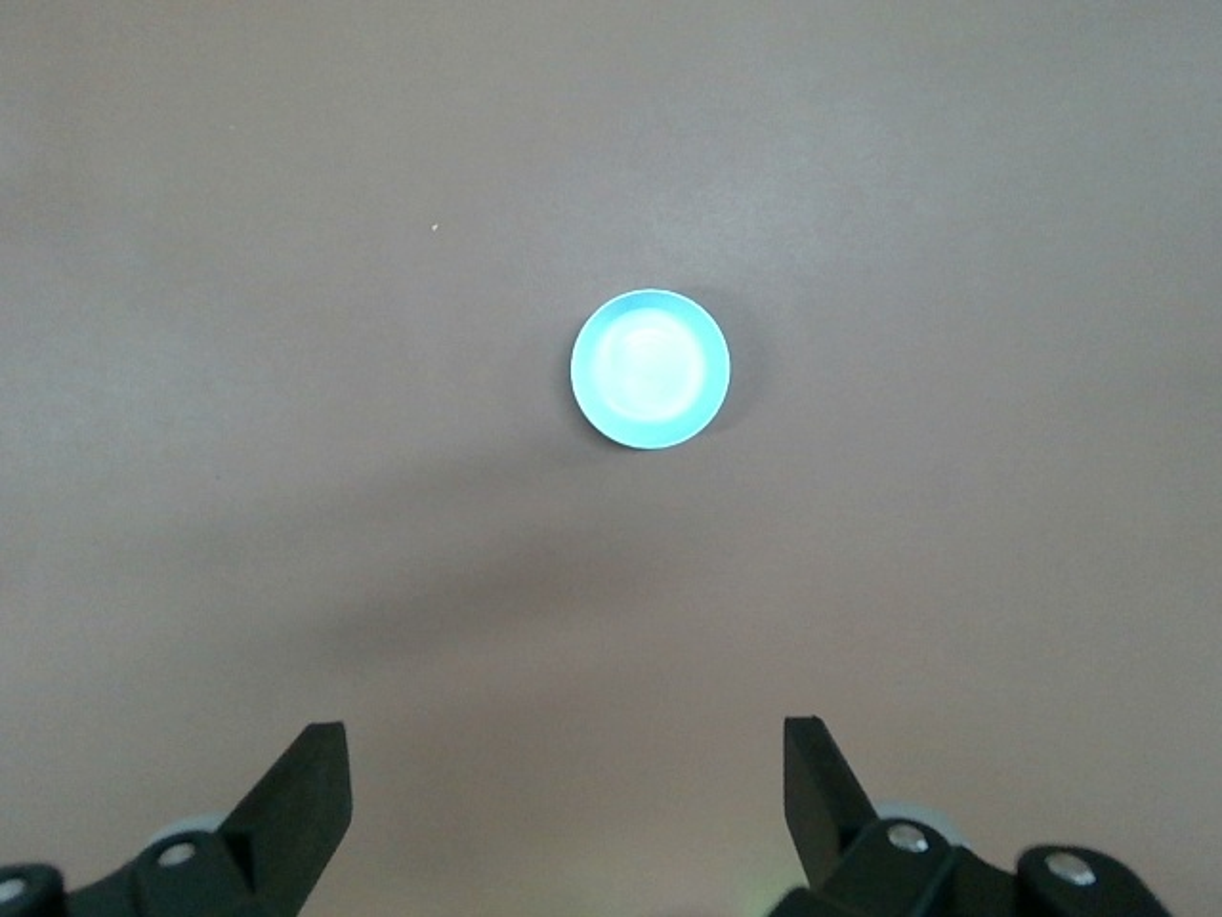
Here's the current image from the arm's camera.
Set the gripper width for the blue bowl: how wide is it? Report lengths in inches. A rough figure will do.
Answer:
5 inches
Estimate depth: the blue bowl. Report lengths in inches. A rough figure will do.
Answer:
23 inches
